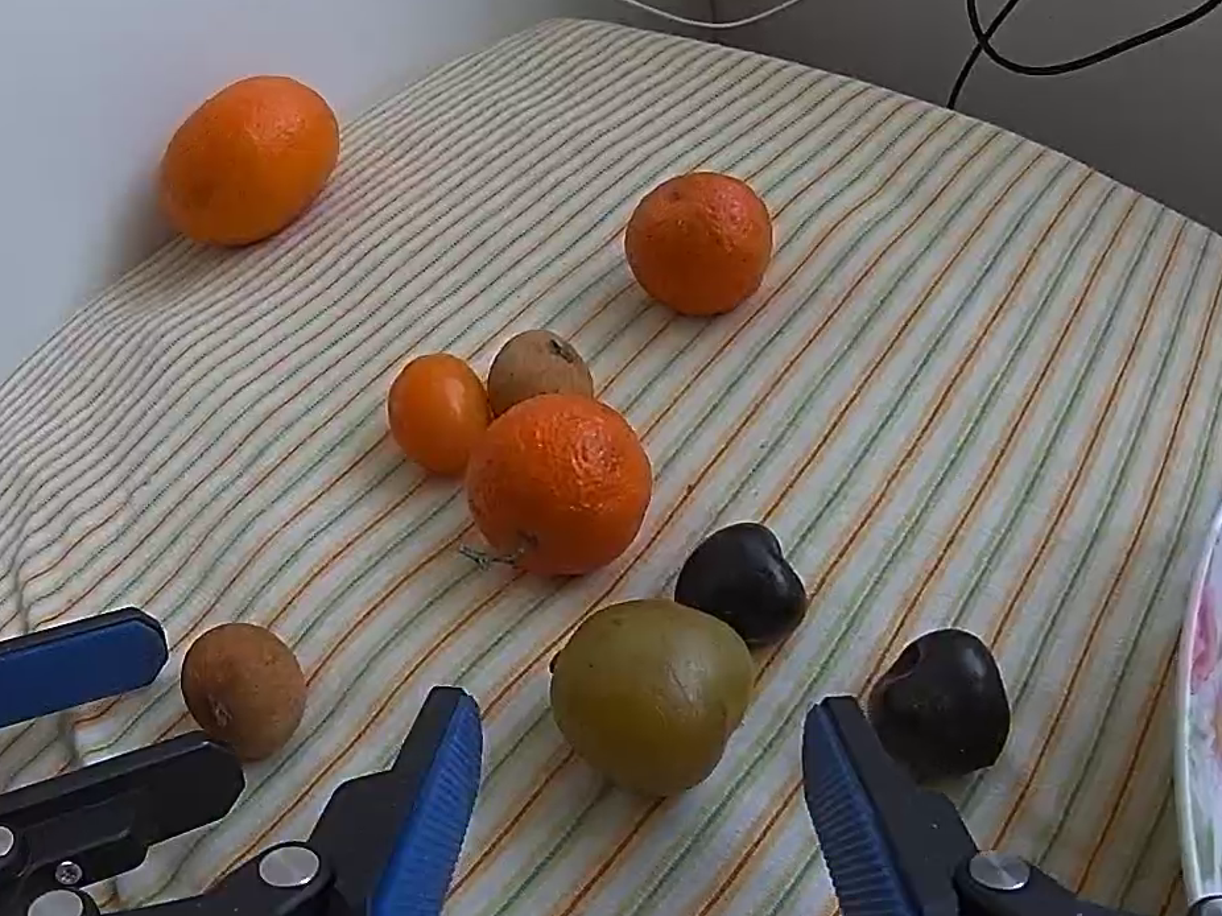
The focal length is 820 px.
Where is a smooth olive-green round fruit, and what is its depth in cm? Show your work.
Location: (653, 683)
Edge pixels: (563, 647), (730, 733)
Apparent span = sqrt((730 - 563)^2 + (733 - 647)^2) = 188 px
True span ≈ 3.0 cm
Depth = focal length * true span / apparent span = 820 * 3.0 / 188 = 13.1 cm
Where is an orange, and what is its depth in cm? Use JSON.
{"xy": [250, 157], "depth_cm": 24.0}
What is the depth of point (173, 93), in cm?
25.8
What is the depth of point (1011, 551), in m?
0.158
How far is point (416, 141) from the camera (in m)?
0.296
